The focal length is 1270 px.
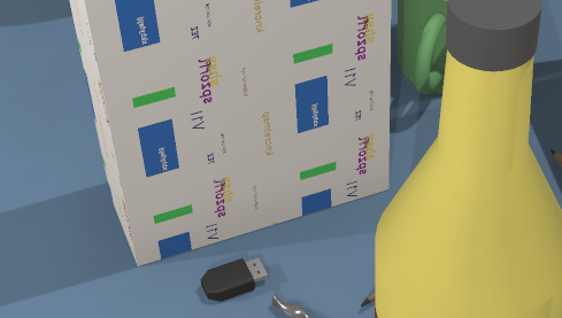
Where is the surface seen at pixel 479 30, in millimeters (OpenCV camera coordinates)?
(62, -40, 395)

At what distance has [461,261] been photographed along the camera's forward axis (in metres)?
0.450

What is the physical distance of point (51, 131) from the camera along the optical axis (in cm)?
81.8

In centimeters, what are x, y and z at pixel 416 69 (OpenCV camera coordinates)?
(8.3, -5.5, 77.1)

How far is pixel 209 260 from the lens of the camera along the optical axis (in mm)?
732

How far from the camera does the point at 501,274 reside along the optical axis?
45.1 centimetres

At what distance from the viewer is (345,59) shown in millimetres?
681

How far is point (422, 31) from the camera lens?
0.799 meters

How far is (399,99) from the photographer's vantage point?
32.41 inches

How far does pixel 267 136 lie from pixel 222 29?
83 millimetres

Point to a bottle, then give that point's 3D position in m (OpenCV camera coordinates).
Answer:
[474,250], at (0.068, 0.033, 0.448)

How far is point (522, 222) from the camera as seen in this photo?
447mm

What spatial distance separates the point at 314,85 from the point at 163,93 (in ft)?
0.280

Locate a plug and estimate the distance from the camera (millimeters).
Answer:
[232, 279], 707 millimeters
